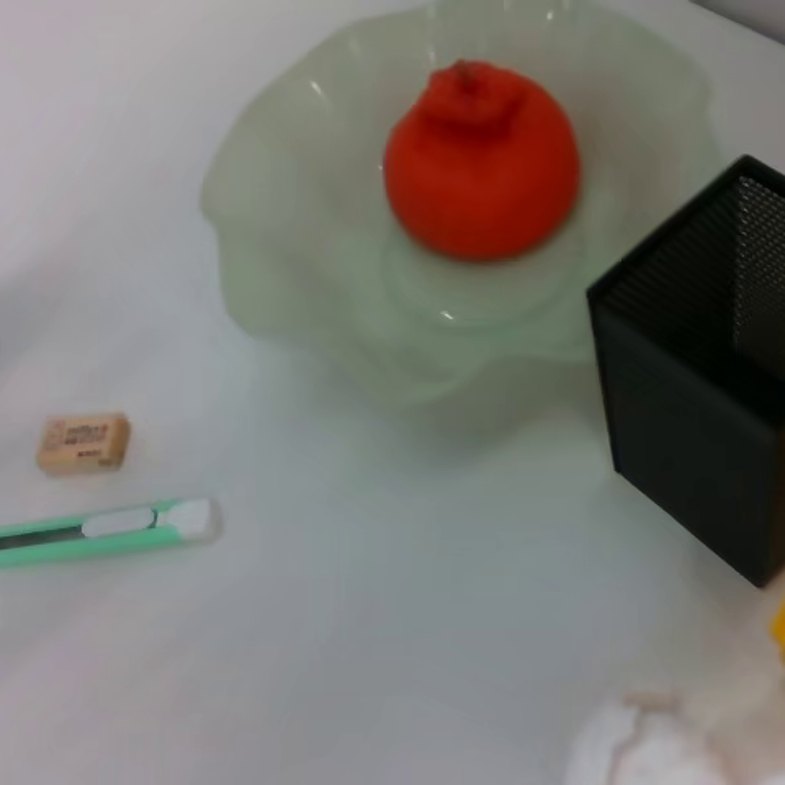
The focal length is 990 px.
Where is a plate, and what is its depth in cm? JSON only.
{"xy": [322, 270], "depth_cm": 43.8}
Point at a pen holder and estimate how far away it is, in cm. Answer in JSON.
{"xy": [758, 327], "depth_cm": 36.2}
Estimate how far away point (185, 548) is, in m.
0.385
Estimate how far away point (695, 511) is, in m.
0.338
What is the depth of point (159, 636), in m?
0.366
